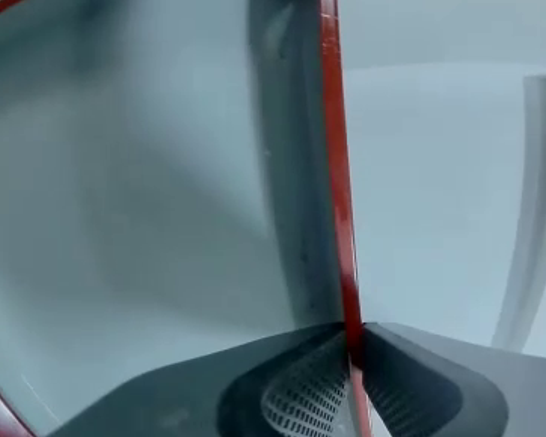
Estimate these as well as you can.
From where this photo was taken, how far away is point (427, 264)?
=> around 1022 mm
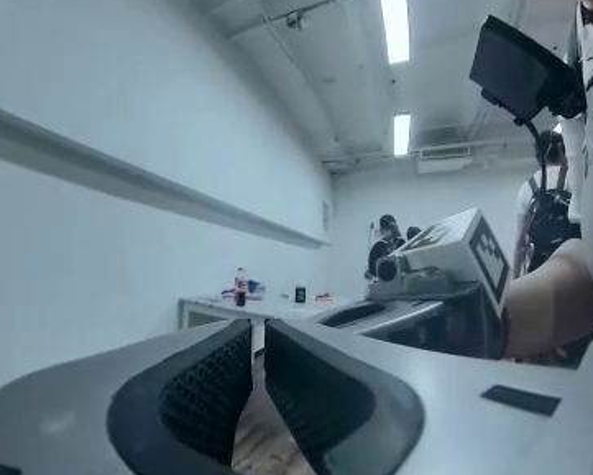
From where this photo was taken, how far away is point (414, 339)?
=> around 148 mm
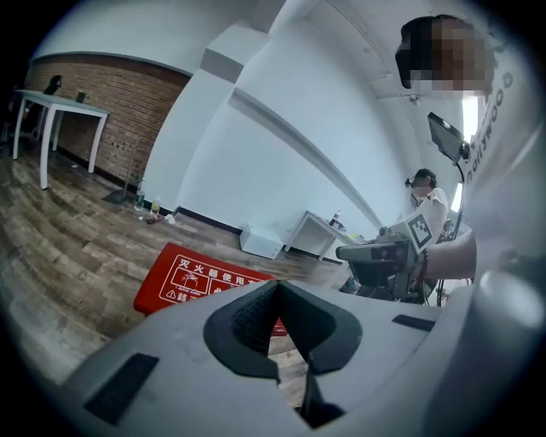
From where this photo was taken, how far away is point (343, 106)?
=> around 1271 mm
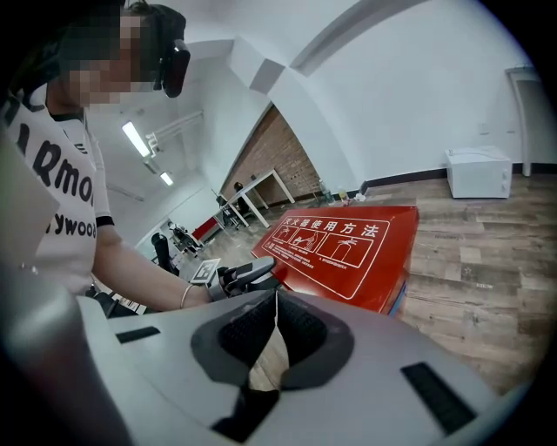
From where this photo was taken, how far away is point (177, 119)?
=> around 1801 mm
